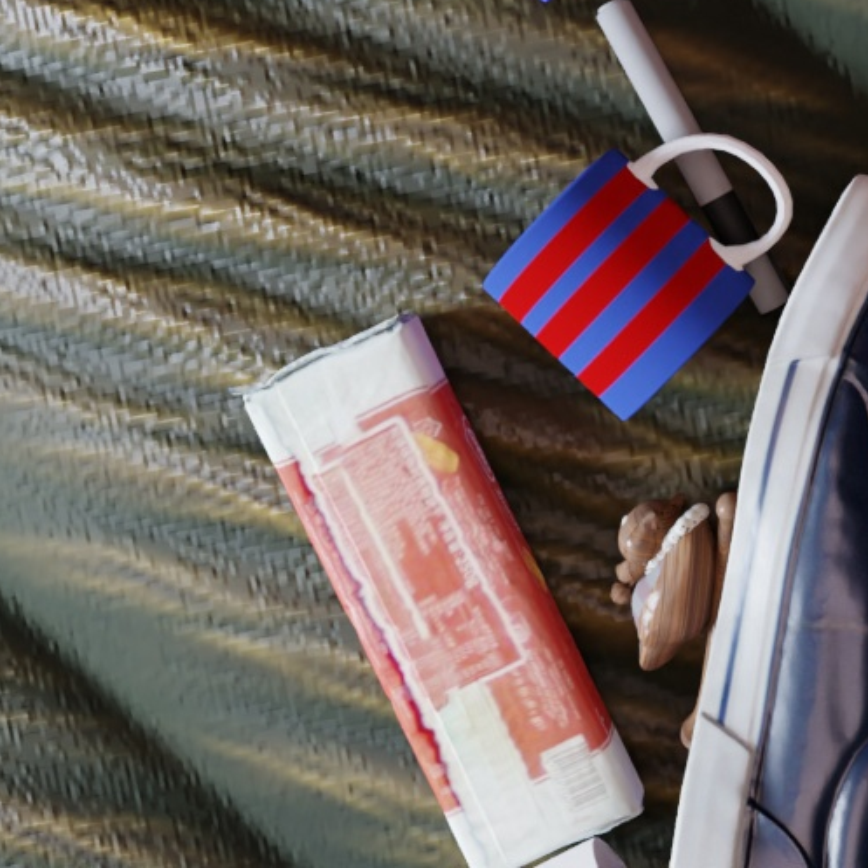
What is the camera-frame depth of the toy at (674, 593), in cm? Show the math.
Opposite edges: (673, 496), (651, 671)
Real span parallel to the image plane ≈ 7.0 cm
Span in the image = √((673 - 651)² + (671 - 496)²) = 176 px
Focal length ≈ 1600 px
Distance = focal length × real span / span in the image = 1600 × 7.0 / 176 = 63.6 cm
